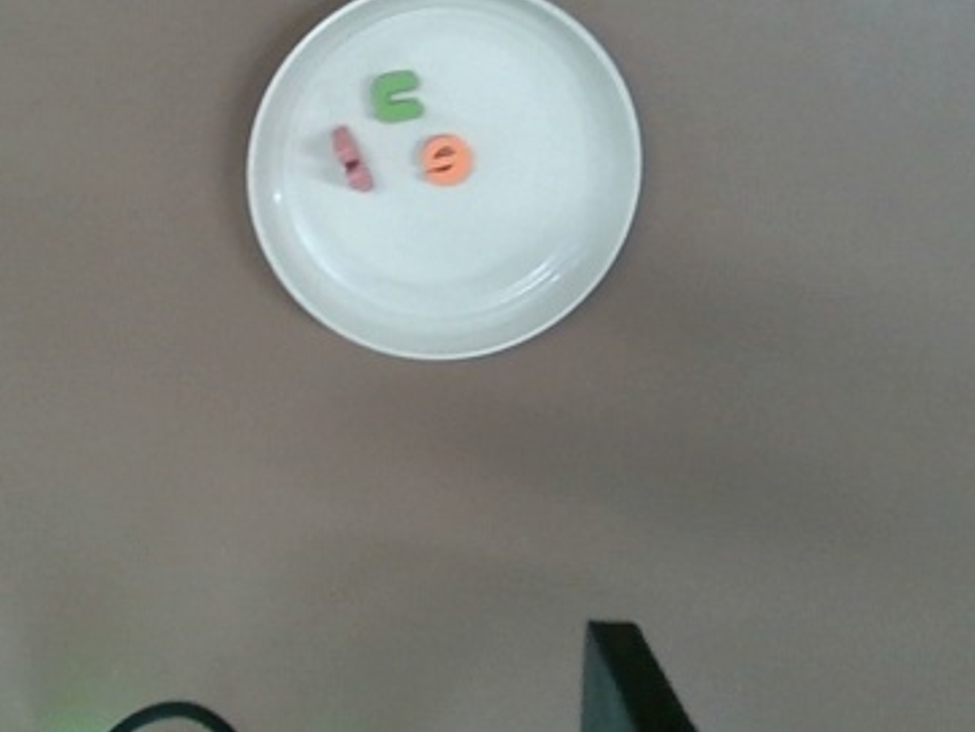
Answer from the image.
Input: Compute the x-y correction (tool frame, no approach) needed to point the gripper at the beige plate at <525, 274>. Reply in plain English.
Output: 106 millimetres to the right and 7 millimetres up in the gripper's frame.
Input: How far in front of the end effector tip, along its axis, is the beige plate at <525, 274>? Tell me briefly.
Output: Roughly 403 millimetres.
